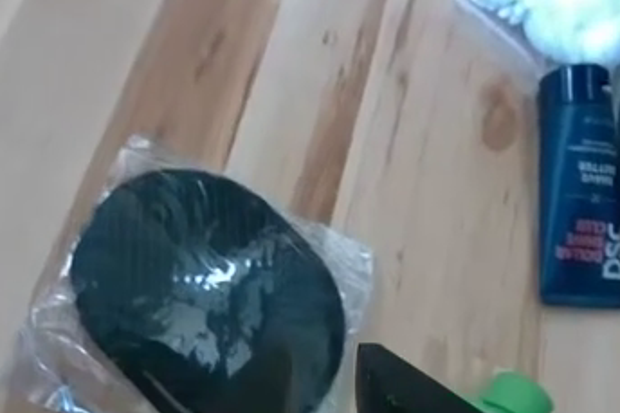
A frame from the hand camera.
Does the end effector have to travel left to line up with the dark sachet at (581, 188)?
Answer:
no
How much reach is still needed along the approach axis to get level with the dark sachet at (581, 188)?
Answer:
14 cm
